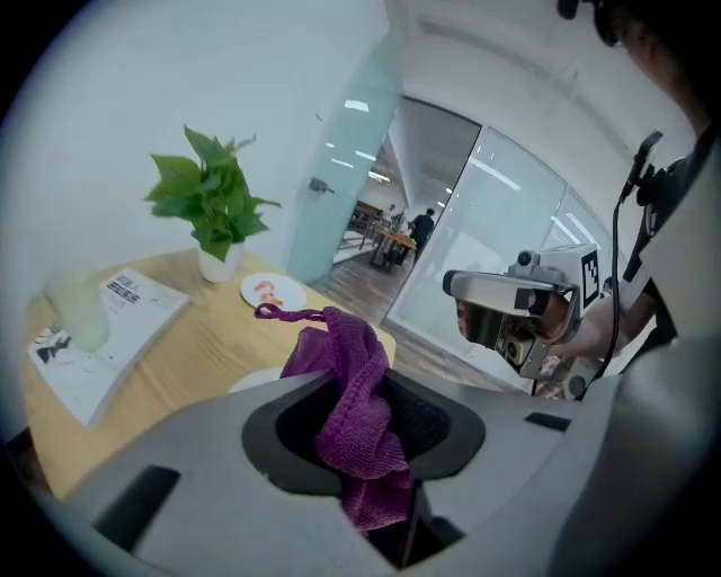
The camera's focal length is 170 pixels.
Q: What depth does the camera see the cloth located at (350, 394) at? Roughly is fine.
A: 7 centimetres
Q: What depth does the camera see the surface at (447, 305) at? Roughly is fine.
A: 173 centimetres
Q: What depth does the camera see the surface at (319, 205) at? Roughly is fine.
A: 124 centimetres
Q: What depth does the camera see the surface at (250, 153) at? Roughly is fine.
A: 57 centimetres
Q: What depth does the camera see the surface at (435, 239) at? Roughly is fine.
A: 160 centimetres
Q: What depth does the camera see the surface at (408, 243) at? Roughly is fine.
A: 300 centimetres
